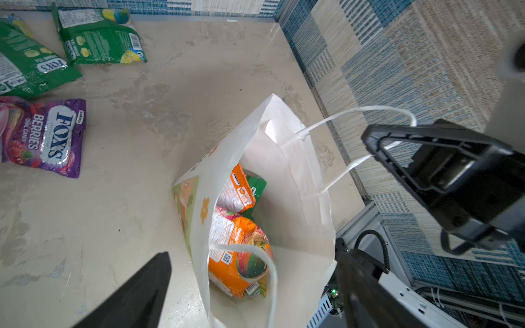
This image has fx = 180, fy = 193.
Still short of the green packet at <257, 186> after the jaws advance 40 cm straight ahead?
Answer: No.
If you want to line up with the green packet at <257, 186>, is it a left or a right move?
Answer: To center on the green packet at <257, 186>, the arm must translate right.
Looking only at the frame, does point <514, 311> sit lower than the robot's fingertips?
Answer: Yes.
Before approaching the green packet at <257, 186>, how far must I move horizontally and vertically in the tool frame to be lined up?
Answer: To center the green packet at <257, 186> on the tool axis, the gripper moves 1.3 cm right and 9.8 cm down.
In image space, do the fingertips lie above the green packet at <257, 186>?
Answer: No.
